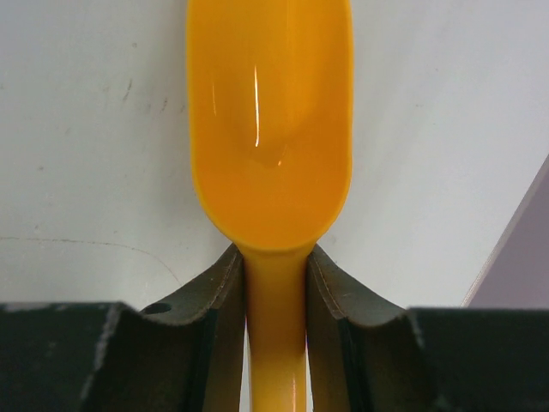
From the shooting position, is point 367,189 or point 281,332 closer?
point 281,332

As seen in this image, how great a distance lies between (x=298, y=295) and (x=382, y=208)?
113mm

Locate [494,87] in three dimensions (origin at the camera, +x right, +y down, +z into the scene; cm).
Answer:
(14.1, -7.4, 21.2)

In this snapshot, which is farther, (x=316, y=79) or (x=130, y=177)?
(x=130, y=177)

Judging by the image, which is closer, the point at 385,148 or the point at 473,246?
the point at 385,148

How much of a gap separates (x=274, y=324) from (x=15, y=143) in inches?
4.75

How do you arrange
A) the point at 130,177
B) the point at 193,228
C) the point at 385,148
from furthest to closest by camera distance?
the point at 385,148
the point at 193,228
the point at 130,177

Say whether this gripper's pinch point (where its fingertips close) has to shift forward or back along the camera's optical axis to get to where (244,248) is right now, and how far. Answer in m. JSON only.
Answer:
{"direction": "back", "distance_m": 0.033}

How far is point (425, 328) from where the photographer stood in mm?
33

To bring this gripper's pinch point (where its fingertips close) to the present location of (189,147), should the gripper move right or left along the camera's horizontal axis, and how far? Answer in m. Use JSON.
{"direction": "left", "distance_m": 0.038}

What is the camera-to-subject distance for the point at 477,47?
195mm

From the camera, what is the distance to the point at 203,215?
0.17m

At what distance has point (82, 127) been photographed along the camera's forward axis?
13.5 cm

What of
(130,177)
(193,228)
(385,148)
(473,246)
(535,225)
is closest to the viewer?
(130,177)

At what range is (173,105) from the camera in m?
0.14

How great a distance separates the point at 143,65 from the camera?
0.14m

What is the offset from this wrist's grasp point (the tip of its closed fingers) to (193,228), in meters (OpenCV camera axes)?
(-0.040, -0.004, 0.020)

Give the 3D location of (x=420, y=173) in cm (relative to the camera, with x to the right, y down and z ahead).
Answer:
(9.3, -1.9, 21.4)

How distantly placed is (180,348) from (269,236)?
67 mm

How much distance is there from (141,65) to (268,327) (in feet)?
0.37

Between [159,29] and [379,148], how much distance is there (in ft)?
0.42

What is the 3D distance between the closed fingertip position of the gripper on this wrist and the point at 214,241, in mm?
41

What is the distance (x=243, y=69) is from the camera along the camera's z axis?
11.4 cm

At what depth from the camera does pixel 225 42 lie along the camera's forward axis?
0.372ft

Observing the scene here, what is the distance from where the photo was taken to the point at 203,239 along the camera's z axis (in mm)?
173

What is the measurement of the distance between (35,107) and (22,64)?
0.049 feet

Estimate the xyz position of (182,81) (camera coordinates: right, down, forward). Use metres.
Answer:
(-0.040, -0.052, 0.143)
